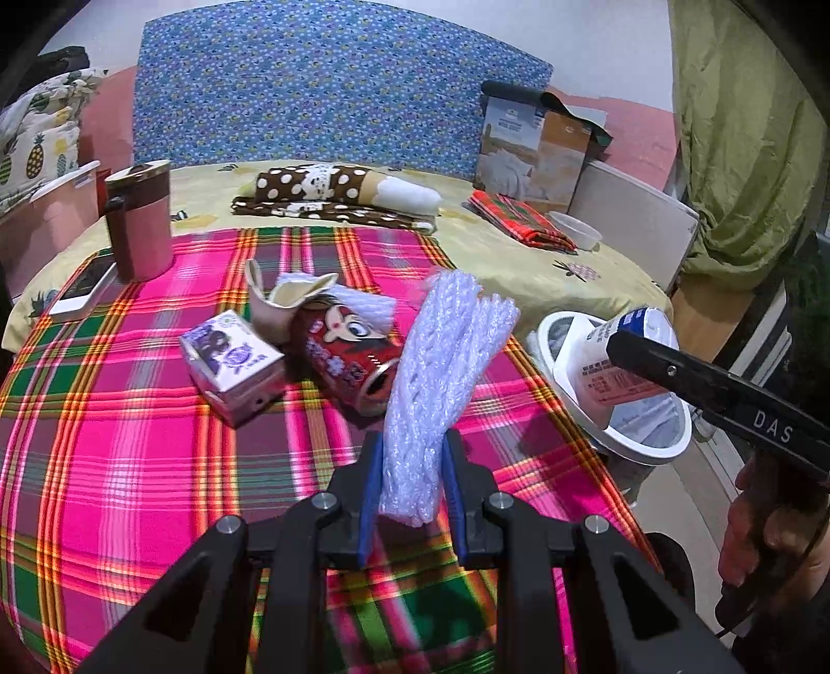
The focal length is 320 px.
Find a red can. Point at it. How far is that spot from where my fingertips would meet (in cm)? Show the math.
Where the fingertips would meet: pixel (410, 440), depth ≈ 13.1 cm
Red can: pixel (356, 359), depth ≈ 19.1 cm
Forward = object depth - fingertip depth = 19.1 - 13.1 = 6.0 cm
Right of the fingertips ≈ -3.3 cm
Down from the fingertips ≈ -3.4 cm
Total distance = √(forward² + right² + down²) = √(6.0² + (-3.3)² + (-3.4)²) = 7.6 cm
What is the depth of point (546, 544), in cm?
6.0
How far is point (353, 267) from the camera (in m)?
0.362
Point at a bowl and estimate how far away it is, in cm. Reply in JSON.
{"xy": [583, 235], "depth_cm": 99.3}
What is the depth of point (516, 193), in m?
1.126
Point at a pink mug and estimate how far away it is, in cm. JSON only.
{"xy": [145, 251], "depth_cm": 25.2}
